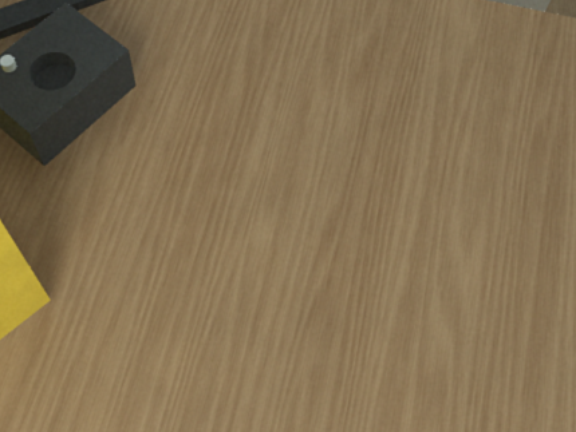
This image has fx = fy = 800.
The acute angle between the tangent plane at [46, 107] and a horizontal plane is 1°.
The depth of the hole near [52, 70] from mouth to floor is 0.015 metres.
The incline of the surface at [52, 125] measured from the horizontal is 89°.
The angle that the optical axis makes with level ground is 65°.
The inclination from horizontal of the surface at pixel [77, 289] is 0°.
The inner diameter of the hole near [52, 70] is 0.032 metres.
